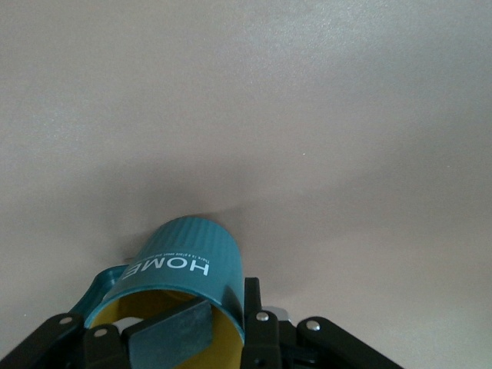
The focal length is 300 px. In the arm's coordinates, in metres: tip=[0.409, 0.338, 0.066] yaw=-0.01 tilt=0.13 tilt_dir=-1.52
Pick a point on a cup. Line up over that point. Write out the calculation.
Cup: pixel (184, 250)
Spot straight below the gripper: (230, 260)
Error right in the image ≈ -0.024 m
Error up in the image ≈ 0.023 m
Image right, in the arm's axes = (cos(yaw), sin(yaw)) = (cos(-0.01), sin(-0.01)) = (1.000, -0.010)
Image up, in the arm's axes = (-sin(yaw), cos(yaw)) = (0.010, 1.000)
Move = error right · image right + error up · image up = -0.024 · (1.000, -0.010) + 0.023 · (0.010, 1.000) = (-0.024, 0.023) m
New position = tip + move = (0.409, 0.338) + (-0.024, 0.023) = (0.385, 0.361) m
Length of the move = √((-0.024)² + 0.023²) = 0.033 m
Lined up to begin with (within 0.02 m)? 0.033 ≥ 0.02, so no
